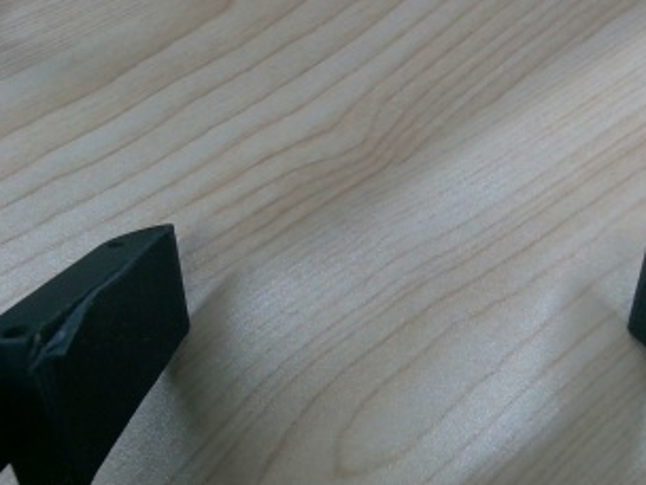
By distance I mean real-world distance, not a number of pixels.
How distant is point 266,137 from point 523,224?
3.38 inches

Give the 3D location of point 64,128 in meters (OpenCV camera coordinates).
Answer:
(-0.082, -0.037, 0.157)

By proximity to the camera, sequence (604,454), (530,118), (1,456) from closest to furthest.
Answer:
1. (1,456)
2. (604,454)
3. (530,118)

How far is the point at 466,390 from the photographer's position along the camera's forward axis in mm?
121

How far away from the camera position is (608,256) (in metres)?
0.131

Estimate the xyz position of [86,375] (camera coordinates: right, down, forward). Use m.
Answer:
(-0.032, 0.018, 0.067)

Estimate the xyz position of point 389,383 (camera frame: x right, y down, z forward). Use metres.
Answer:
(0.018, 0.038, 0.122)

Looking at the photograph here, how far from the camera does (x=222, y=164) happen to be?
0.149m

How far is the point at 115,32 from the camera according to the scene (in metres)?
0.170

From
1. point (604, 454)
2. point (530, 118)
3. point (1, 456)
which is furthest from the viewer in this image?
point (530, 118)

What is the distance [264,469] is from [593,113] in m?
0.151

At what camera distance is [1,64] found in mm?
167

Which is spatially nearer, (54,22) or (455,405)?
(455,405)

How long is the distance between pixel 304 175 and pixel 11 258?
8.8 centimetres

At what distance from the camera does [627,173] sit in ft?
0.459

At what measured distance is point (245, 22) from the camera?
0.555ft

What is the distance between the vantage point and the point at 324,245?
13.8cm

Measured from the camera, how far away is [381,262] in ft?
0.442

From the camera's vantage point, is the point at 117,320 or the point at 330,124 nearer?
the point at 117,320

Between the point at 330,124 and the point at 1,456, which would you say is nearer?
the point at 1,456

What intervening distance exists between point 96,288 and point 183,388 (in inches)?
1.60

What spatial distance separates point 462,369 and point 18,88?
0.552 feet

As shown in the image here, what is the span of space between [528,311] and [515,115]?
0.221ft
